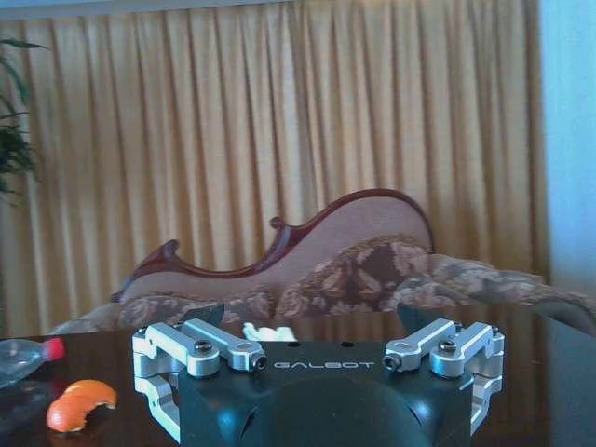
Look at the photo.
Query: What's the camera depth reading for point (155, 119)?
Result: 7.8 feet
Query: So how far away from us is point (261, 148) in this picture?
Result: 7.7 feet
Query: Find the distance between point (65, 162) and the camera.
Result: 7.8 feet
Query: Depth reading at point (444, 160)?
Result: 7.9 feet
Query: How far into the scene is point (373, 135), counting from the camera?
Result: 7.9 feet
